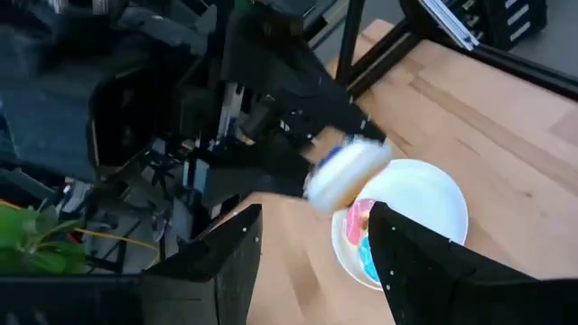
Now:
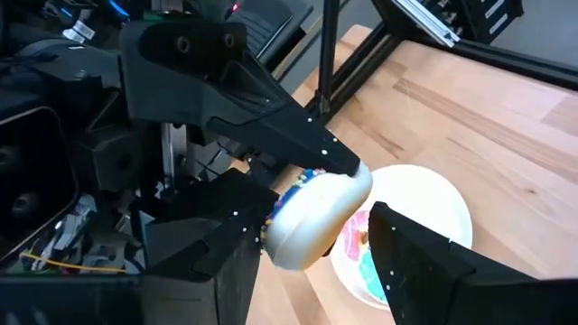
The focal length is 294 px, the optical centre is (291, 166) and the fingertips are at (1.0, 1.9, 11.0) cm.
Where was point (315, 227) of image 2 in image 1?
[346, 182]
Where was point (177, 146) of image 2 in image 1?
[233, 110]
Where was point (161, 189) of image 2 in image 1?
[212, 144]
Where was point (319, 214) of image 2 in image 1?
[351, 172]
